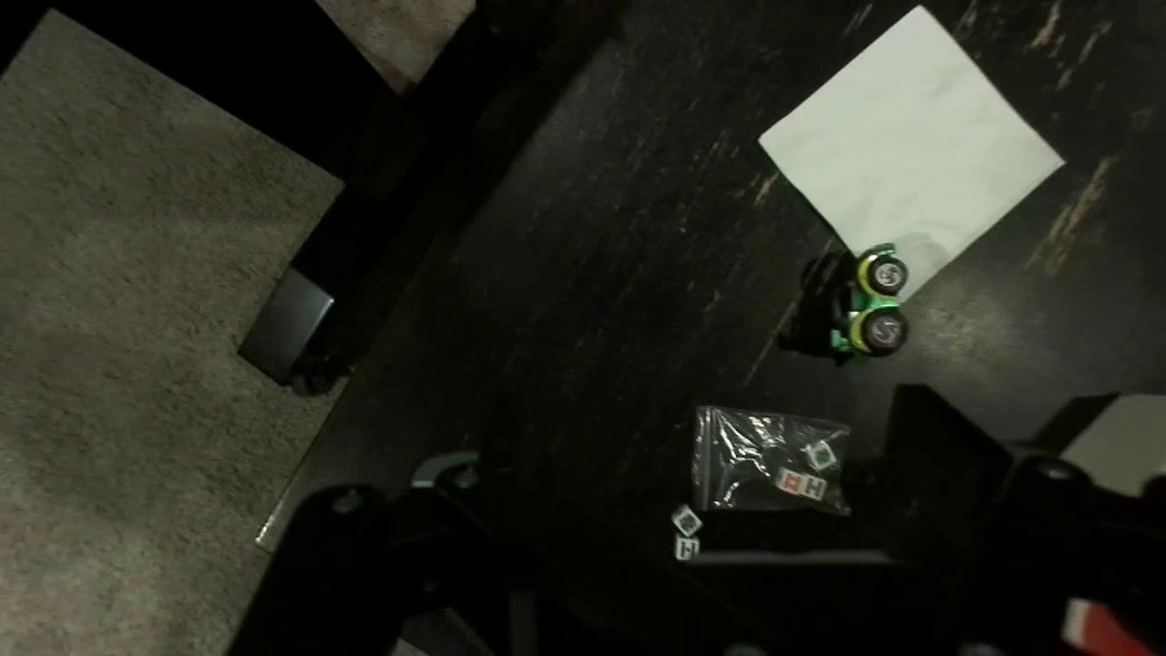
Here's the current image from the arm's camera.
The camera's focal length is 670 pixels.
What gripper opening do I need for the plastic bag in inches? approximately 2.8 inches
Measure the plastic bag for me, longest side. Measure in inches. approximately 4.3 inches
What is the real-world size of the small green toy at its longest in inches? approximately 2.9 inches
